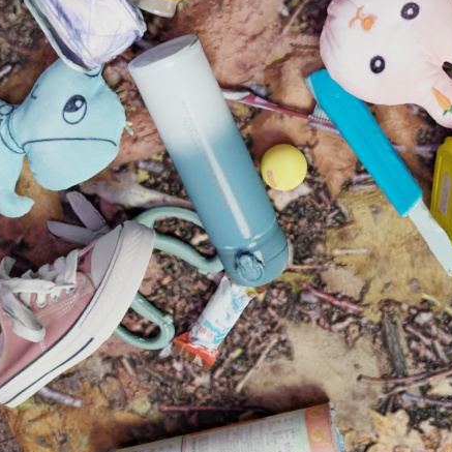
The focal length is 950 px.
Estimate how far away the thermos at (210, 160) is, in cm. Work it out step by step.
Opposite edges: (157, 45), (270, 282)
Real span across the line of sight ~ 22.3 cm
Span in the image = sqrt((270 - 157)**2 + (282 - 45)**2) = 263 px
Depth = focal length * real span / span in the image = 950 * 22.3 / 263 = 80.6 cm
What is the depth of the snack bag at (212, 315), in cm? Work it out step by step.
Opposite edges: (239, 284), (188, 359)
Real span across the line of sight ~ 8.2 cm
Span in the image = sqrt((239 - 188)**2 + (359 - 284)**2) = 91 px
Depth = focal length * real span / span in the image = 950 * 8.2 / 91 = 85.6 cm
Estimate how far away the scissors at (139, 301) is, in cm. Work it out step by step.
Opposite edges: (70, 191), (167, 346)
Real span across the line of sight ~ 16.7 cm
Span in the image = sqrt((167 - 70)**2 + (346 - 191)**2) = 183 px
Depth = focal length * real span / span in the image = 950 * 16.7 / 183 = 86.7 cm
